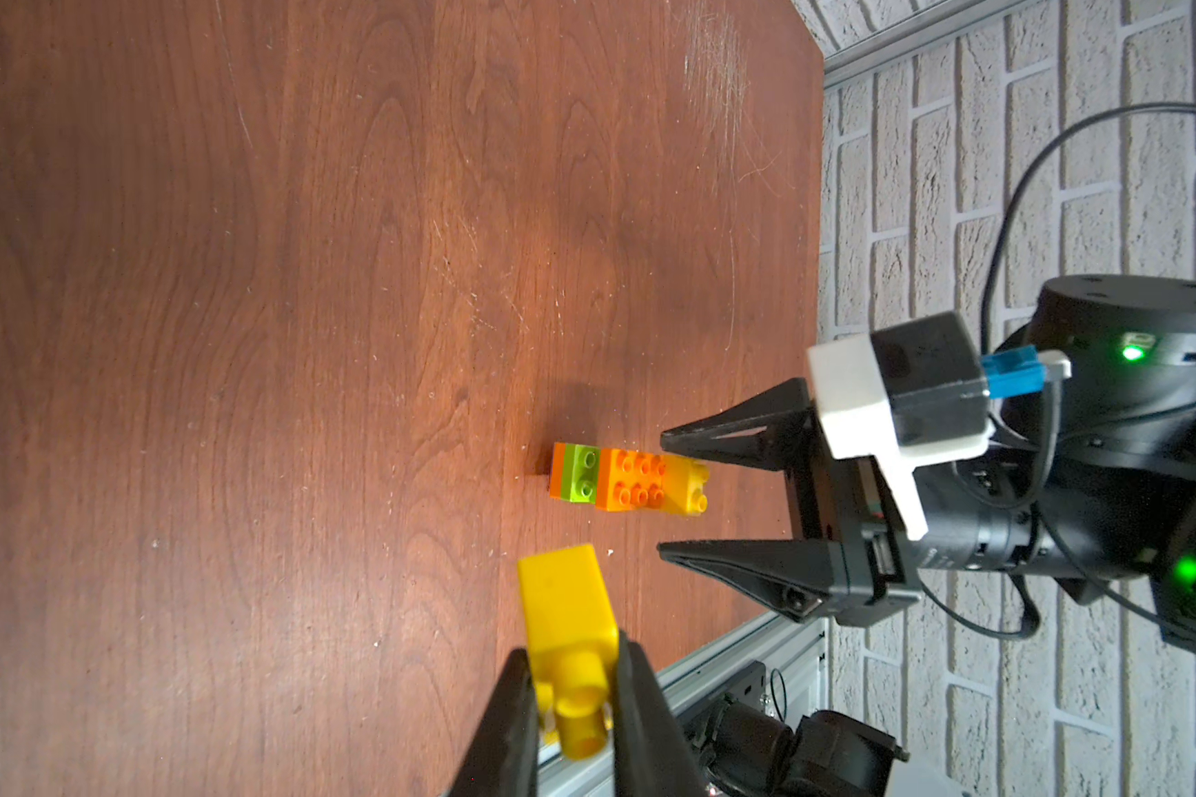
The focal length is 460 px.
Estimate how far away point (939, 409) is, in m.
0.165
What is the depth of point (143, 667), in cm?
17.1
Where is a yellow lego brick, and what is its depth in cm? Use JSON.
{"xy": [562, 585], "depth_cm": 8.1}
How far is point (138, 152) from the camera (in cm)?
17.2
